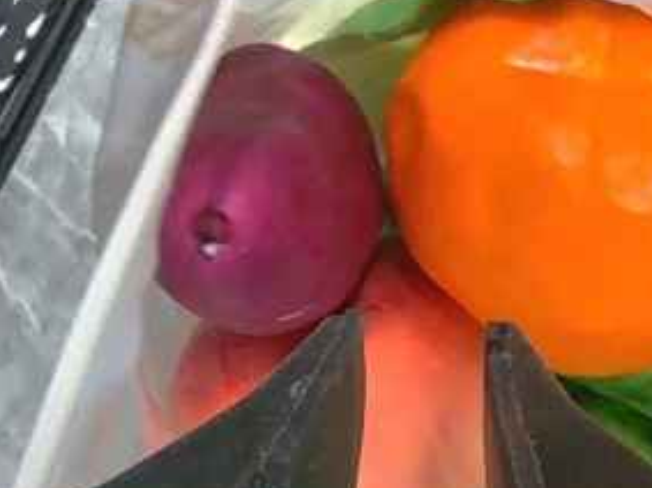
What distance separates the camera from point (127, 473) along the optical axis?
0.094 metres

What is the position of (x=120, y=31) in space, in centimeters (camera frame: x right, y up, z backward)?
(-6.2, 6.6, -31.6)

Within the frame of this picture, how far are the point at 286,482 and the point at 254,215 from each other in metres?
0.084

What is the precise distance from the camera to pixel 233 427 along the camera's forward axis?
0.104 meters

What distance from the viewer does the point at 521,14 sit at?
17.9 centimetres

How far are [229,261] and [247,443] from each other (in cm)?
7.6

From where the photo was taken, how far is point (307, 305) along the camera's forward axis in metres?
0.188

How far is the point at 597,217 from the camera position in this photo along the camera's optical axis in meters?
0.172

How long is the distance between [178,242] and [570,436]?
0.294 feet

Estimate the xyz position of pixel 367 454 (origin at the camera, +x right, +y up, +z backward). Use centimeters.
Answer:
(0.9, -4.3, -20.6)

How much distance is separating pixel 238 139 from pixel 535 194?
0.173ft

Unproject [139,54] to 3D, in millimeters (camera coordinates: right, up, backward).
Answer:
(-55, 57, -307)

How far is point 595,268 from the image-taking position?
0.575ft

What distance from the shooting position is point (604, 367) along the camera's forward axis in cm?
18.8

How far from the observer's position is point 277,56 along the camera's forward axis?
19.6 centimetres

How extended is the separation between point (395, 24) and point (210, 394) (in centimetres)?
8.6

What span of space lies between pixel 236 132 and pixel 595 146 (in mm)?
62

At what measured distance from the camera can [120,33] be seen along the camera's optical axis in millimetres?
315
